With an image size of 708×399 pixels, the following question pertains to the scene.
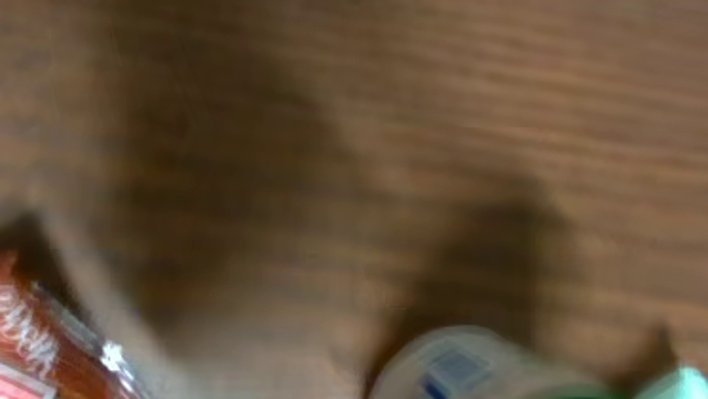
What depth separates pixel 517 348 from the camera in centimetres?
22.7

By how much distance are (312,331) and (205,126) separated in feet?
0.24

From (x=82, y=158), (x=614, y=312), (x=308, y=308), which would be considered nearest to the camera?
(x=82, y=158)

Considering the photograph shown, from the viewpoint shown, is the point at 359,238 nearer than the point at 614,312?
Yes

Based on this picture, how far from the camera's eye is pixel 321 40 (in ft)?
0.64

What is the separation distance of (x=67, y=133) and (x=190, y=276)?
0.06 metres

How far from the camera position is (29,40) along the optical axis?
0.17m

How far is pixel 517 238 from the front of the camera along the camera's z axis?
0.23 meters

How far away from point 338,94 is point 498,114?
5.8 centimetres

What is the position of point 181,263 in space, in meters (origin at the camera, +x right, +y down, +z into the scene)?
(-0.053, 0.020, 0.186)

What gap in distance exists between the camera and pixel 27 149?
16.8 centimetres

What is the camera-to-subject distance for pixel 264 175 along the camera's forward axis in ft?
0.63

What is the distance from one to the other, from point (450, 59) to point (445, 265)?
6.9 centimetres

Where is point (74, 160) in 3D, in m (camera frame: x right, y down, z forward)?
(-0.081, -0.011, 0.173)

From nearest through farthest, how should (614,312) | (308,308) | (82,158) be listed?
(82,158)
(308,308)
(614,312)

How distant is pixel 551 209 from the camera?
0.23 metres

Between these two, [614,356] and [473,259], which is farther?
[614,356]

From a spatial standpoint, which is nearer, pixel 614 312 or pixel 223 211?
pixel 223 211

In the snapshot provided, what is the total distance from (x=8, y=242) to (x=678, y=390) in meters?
0.23

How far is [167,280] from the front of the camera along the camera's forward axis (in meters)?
0.18

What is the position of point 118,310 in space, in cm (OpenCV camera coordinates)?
(-7.2, 3.4, 18.0)

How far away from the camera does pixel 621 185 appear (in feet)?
0.78

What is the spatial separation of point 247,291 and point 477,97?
0.10 metres
